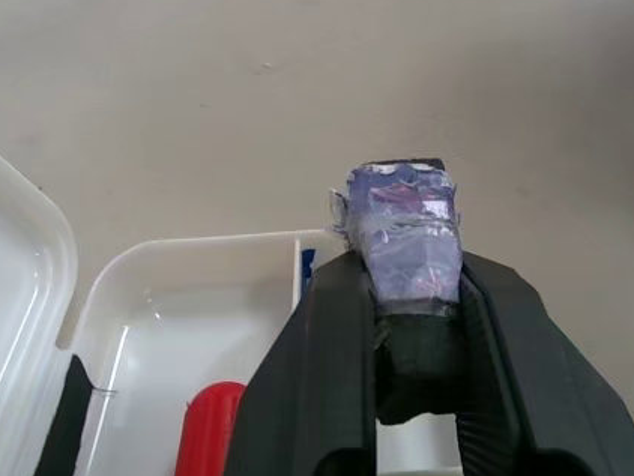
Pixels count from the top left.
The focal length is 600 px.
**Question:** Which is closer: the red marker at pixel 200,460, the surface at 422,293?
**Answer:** the surface at 422,293

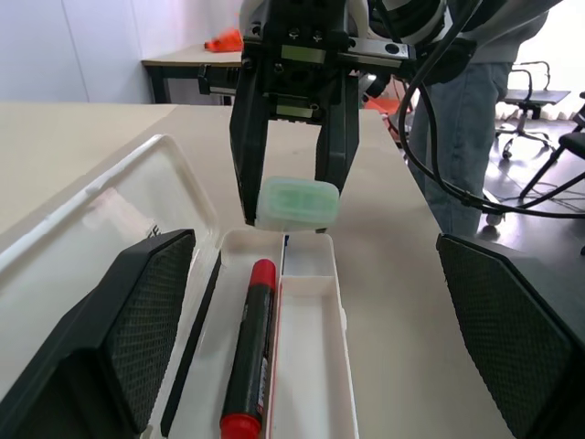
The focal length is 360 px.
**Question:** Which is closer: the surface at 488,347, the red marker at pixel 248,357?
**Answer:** the surface at 488,347

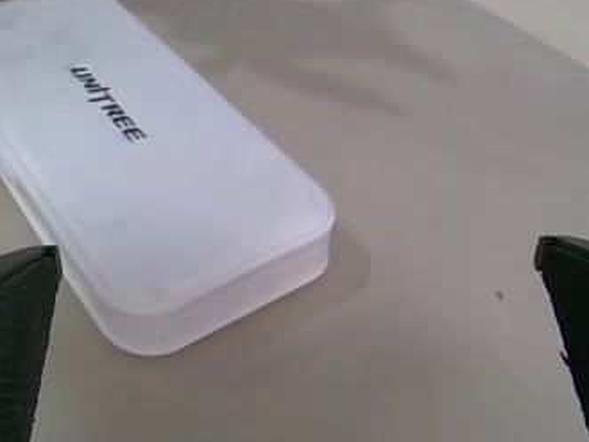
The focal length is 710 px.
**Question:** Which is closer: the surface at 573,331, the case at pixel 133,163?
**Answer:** the surface at 573,331

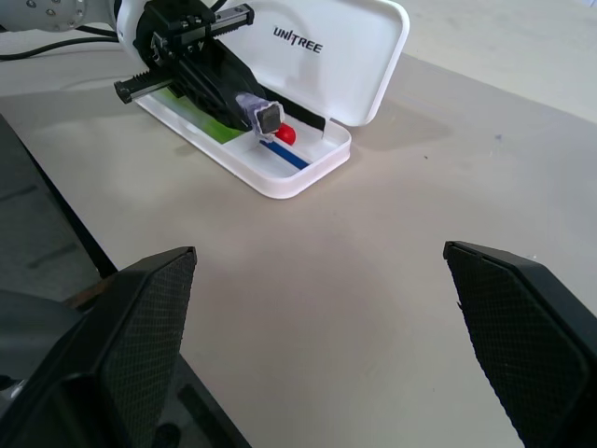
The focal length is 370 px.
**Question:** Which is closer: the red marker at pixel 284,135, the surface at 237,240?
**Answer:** the surface at 237,240

